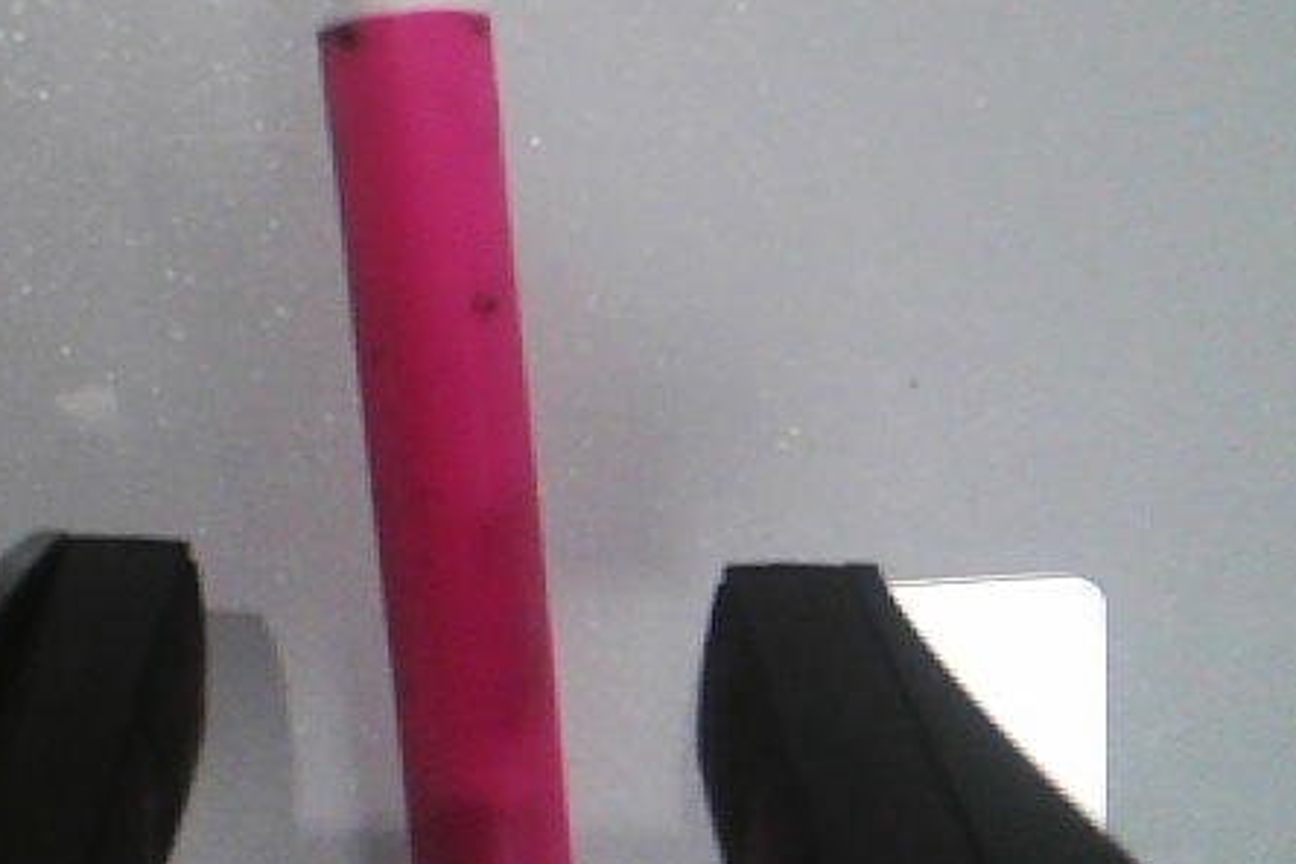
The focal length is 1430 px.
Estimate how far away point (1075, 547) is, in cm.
14.6
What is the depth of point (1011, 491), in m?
0.145
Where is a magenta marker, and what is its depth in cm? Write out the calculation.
Position in the image: (407, 59)
Endpoints: (380, 534), (537, 517)
Size in the image = sqrt((537 - 380)^2 + (534 - 517)^2) = 158 px
Actual size ≈ 1.4 cm
Distance = focal length * actual size / size in the image = 1430 * 1.4 / 158 = 12.7 cm
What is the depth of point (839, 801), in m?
0.083
